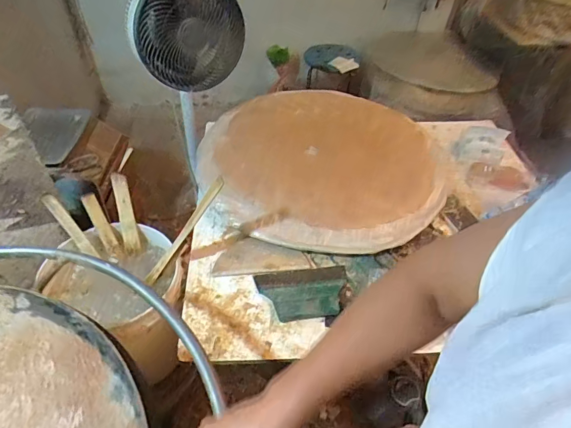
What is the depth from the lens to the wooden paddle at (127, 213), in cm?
92.7
